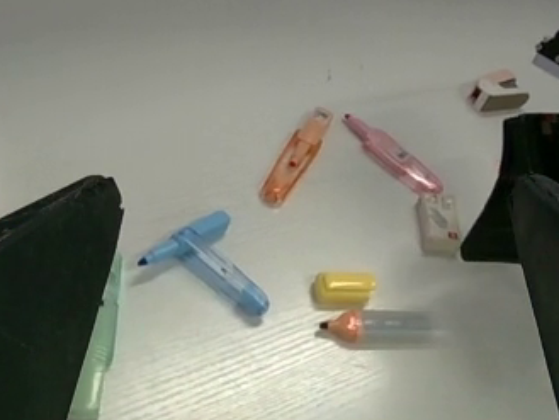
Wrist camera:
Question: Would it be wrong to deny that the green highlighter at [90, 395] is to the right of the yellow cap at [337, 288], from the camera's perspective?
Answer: no

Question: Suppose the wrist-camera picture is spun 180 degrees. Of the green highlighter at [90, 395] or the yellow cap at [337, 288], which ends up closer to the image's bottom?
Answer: the yellow cap

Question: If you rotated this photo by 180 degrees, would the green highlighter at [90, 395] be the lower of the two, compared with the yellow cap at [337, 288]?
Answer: no

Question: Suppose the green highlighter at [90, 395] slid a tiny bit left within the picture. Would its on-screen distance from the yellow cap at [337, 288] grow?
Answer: yes

